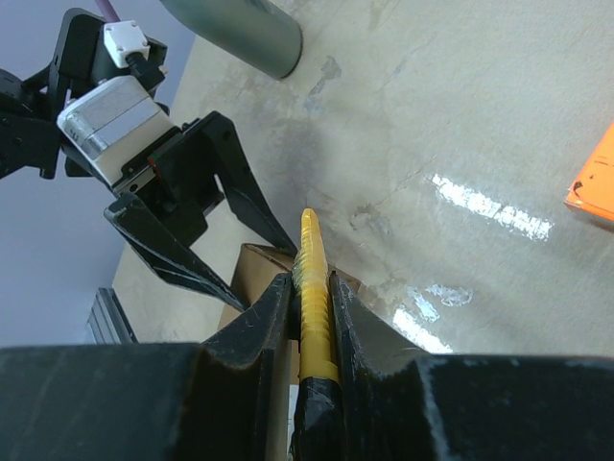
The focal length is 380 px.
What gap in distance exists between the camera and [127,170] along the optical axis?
24.0cm

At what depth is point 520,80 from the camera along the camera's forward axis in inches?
9.51

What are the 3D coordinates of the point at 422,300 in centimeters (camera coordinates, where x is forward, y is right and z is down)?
(26.7, 7.7, 4.5)

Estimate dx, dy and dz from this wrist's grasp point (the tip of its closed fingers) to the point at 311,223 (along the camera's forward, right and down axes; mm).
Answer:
(24, 0, -24)

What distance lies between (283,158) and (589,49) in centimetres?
26.7

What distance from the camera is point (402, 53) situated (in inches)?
12.25

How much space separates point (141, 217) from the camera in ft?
0.78

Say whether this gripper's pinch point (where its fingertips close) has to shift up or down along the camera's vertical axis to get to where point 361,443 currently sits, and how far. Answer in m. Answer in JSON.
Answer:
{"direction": "down", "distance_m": 0.018}

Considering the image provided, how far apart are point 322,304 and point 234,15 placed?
0.33 m

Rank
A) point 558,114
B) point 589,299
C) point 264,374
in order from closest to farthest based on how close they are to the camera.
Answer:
point 264,374 → point 589,299 → point 558,114

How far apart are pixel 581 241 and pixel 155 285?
539 millimetres

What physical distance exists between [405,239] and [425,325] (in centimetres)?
6.4

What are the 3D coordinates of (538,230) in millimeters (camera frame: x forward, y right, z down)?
(222, 133, -4)

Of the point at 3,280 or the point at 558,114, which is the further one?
the point at 3,280

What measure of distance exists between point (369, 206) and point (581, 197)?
160mm

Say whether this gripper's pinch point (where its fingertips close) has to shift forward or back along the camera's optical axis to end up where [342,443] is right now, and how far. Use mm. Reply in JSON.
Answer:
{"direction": "back", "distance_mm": 70}

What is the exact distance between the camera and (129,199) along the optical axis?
232 mm

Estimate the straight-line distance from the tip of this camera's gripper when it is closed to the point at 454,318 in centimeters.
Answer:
14.2

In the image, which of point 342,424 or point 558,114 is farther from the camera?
point 558,114

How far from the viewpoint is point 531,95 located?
0.774 feet

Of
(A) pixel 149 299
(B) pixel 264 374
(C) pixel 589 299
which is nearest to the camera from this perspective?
(B) pixel 264 374

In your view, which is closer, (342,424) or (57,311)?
(342,424)

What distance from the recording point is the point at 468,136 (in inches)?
10.26

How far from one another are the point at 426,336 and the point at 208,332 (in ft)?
0.93

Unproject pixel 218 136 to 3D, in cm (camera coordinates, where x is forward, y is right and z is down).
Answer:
(26.2, -6.7, -6.9)

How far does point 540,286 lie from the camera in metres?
0.22

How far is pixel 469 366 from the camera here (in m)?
0.03
